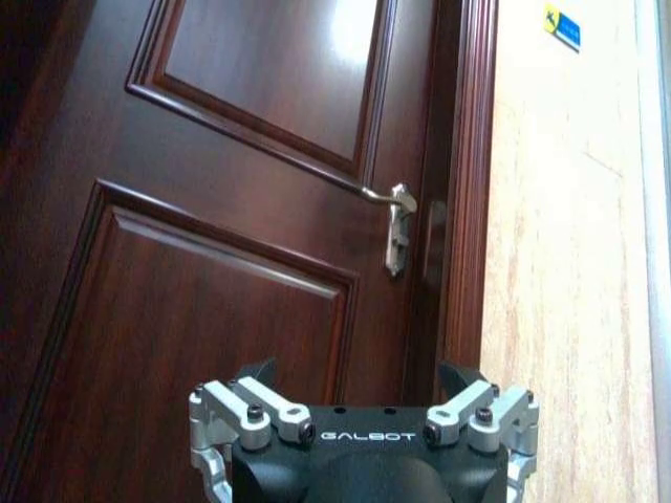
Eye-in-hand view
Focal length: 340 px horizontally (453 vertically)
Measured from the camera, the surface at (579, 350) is 69.6 centimetres away.
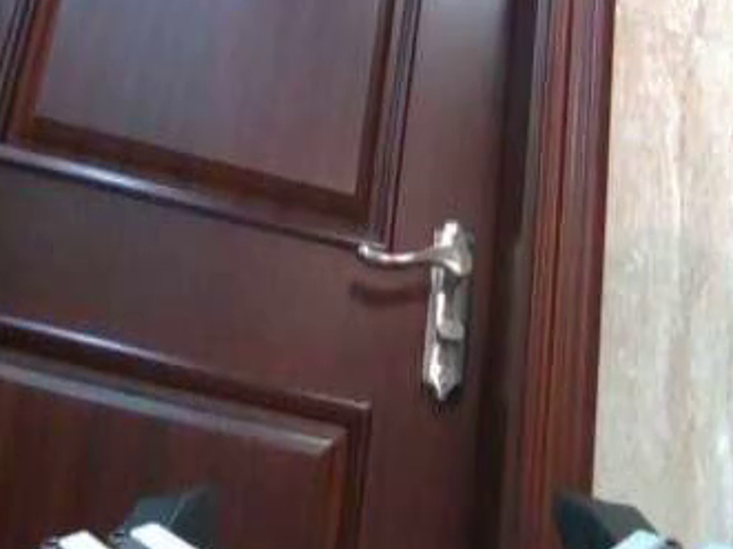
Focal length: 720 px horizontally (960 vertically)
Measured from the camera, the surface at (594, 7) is 74.7 centimetres away.
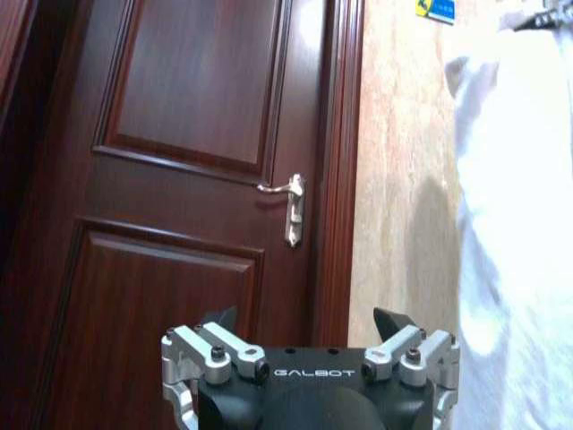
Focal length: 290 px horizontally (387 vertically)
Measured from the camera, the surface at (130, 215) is 71.0 centimetres away.
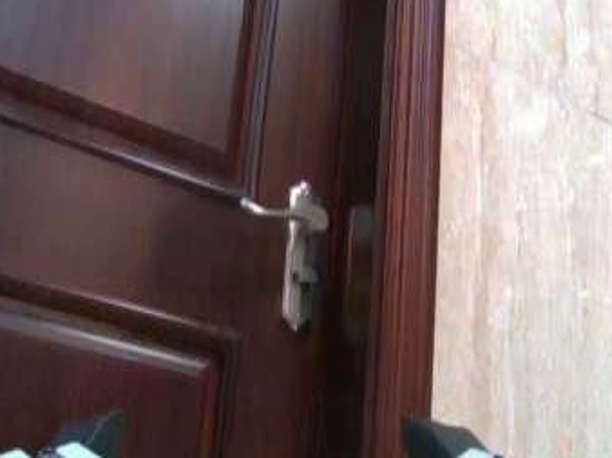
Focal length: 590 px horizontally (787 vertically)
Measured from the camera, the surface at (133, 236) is 67.6 centimetres away.
